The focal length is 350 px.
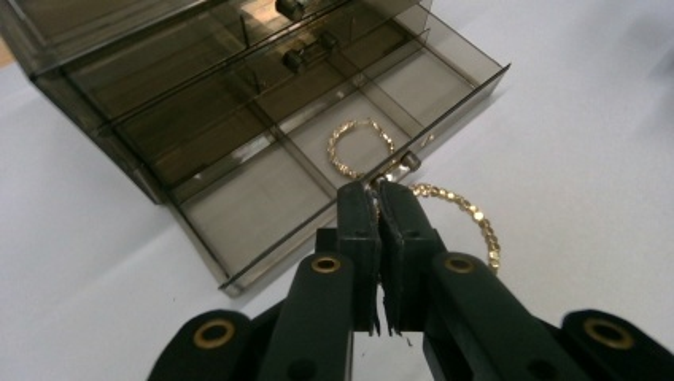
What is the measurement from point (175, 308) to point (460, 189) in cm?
18.0

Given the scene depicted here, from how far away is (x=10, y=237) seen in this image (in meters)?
0.193

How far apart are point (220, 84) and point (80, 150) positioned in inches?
4.72

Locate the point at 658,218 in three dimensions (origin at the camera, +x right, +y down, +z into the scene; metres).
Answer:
(0.205, 0.017, 0.218)

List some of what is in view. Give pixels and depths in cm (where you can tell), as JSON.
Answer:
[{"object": "gold bead bracelet", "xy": [468, 215]}, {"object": "small knob", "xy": [409, 161], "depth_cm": 20.7}]

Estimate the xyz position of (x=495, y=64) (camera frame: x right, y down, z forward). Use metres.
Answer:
(0.108, -0.087, 0.235)

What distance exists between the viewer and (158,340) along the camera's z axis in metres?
0.173

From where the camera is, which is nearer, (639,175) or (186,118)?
(186,118)

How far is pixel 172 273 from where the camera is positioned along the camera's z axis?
18.8 centimetres

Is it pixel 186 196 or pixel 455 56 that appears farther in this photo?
pixel 455 56

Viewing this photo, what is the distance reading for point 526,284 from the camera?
0.640 feet

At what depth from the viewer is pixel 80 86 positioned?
128mm

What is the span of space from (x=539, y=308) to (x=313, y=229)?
13.2 cm

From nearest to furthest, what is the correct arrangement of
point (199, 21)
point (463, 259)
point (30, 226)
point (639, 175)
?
point (463, 259) → point (199, 21) → point (30, 226) → point (639, 175)

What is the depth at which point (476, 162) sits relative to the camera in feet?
0.759

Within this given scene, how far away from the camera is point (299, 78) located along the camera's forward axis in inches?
9.81

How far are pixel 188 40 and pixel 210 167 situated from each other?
0.087 m

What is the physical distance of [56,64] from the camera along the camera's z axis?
11.9 centimetres
